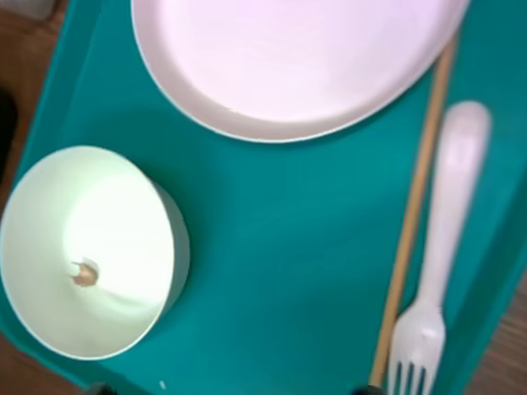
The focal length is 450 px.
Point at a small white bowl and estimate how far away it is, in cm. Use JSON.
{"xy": [94, 254], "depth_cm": 29.7}
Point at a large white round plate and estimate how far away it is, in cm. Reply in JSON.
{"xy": [293, 55], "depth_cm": 25.0}
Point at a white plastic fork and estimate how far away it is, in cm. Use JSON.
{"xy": [439, 261], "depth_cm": 22.0}
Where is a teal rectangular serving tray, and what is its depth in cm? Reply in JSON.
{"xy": [293, 302], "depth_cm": 25.5}
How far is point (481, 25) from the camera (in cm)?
22.1
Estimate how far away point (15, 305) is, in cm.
26.5
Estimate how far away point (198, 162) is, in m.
0.273
